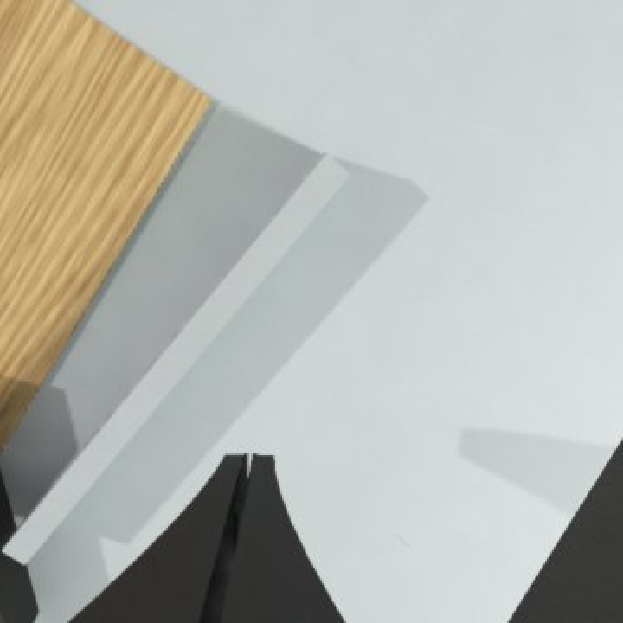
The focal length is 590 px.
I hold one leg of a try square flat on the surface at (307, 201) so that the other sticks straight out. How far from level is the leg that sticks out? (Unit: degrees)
90 degrees
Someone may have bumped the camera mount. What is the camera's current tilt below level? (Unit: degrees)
75 degrees
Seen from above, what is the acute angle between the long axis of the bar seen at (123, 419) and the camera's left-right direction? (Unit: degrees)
50 degrees
